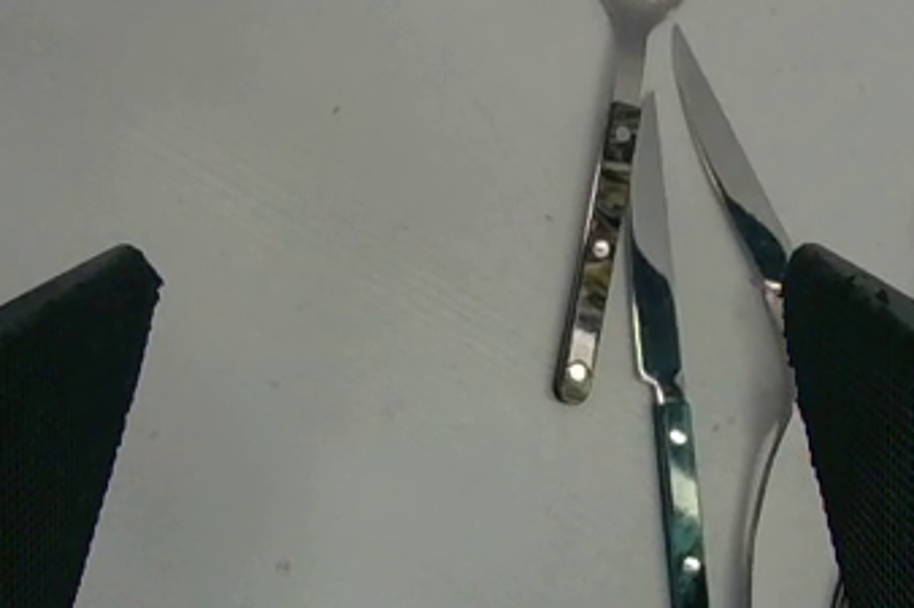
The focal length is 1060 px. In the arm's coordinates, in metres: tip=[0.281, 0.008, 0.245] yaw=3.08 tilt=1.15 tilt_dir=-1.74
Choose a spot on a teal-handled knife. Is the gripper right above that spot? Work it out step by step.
Teal-handled knife: pixel (647, 217)
Going straight down, the gripper lands at: (321, 410)
Gap right in the picture ≈ 0.121 m
Gap up in the picture ≈ 0.075 m
Picture right, in the arm's axes = (cos(yaw), sin(yaw)) = (cos(3.08), sin(3.08)) = (-0.998, 0.062)
Picture up, in the arm's axes = (-sin(yaw), cos(yaw)) = (-0.062, -0.998)
Move = gap right · picture right + gap up · picture up = 0.121 · (-0.998, 0.062) + 0.075 · (-0.062, -0.998) = (-0.125, -0.067) m
Target = tip + move = (0.281, 0.008) + (-0.125, -0.067) = (0.156, -0.059) m
Length of the move = √((-0.125)² + (-0.067)²) = 0.142 m
Lined up (within 0.02 m)? 0.142 ≥ 0.02, so no
